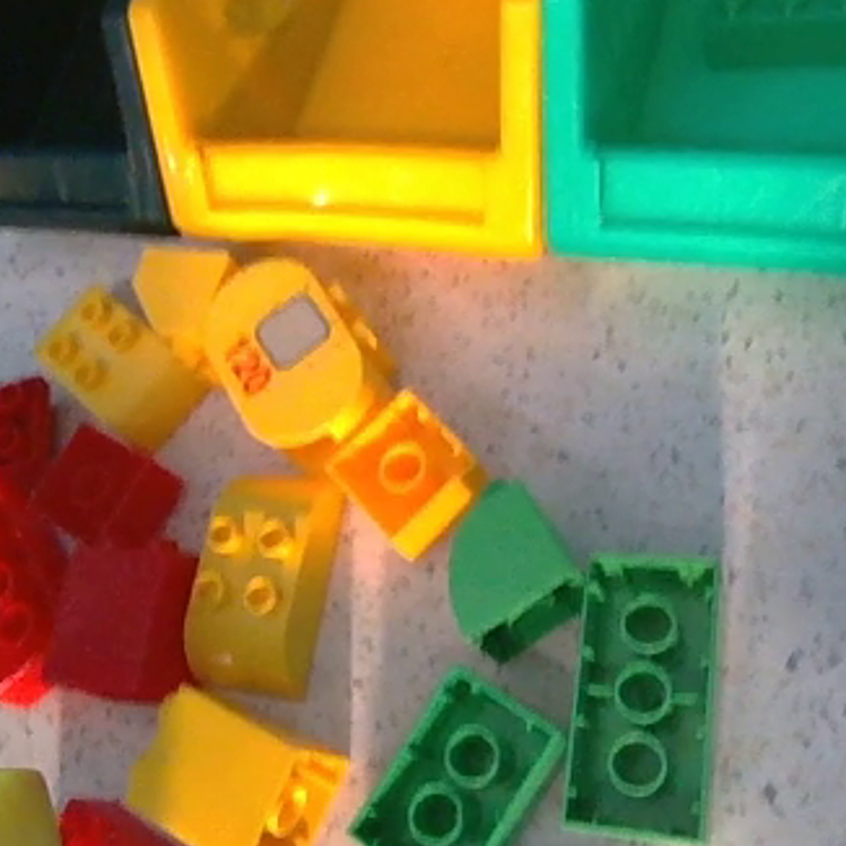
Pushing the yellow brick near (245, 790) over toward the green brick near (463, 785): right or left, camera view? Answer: right
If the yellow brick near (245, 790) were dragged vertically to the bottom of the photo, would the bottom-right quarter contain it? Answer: no
